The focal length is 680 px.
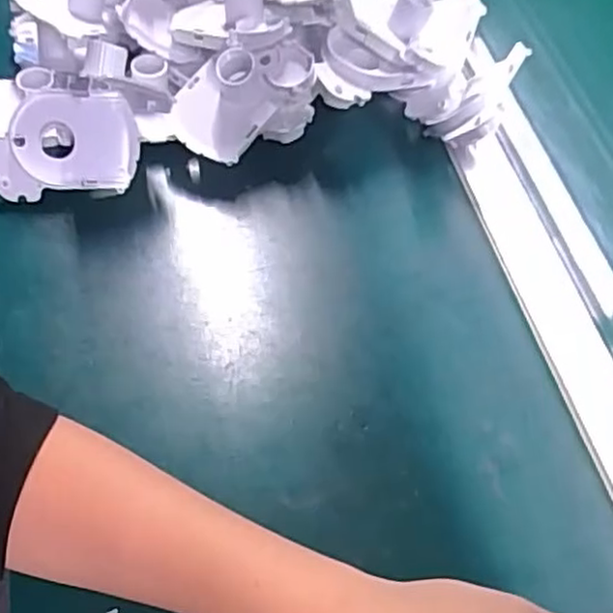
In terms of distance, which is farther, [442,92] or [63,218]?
[442,92]

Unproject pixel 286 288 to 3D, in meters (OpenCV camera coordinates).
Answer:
(-0.015, -0.009, 0.465)

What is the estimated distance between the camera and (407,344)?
0.448 meters

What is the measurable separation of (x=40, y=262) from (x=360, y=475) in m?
0.250

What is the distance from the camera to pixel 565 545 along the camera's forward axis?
0.386m

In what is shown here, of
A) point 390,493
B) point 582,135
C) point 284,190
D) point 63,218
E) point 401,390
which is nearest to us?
point 390,493

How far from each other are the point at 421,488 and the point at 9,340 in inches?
10.53

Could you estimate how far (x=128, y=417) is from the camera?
1.304 ft

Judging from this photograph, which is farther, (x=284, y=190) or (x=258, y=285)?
(x=284, y=190)

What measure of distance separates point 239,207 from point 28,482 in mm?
282

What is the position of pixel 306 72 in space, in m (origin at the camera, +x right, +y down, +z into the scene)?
(-0.003, -0.154, 0.502)

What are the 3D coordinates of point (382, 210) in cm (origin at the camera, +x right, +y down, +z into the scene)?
(5.3, -6.6, 52.4)

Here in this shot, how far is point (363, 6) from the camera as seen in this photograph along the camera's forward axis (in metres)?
0.578

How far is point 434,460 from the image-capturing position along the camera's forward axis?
40.6 cm

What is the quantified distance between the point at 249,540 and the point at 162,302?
208 mm

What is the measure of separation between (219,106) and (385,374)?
0.751 ft

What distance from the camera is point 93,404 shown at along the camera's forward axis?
40.0 cm

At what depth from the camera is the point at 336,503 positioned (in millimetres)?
382

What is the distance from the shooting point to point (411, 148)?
57.6cm

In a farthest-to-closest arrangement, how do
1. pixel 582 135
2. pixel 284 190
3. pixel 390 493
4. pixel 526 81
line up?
pixel 582 135 > pixel 526 81 > pixel 284 190 > pixel 390 493

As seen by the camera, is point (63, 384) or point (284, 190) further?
point (284, 190)

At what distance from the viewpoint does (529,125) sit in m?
0.571
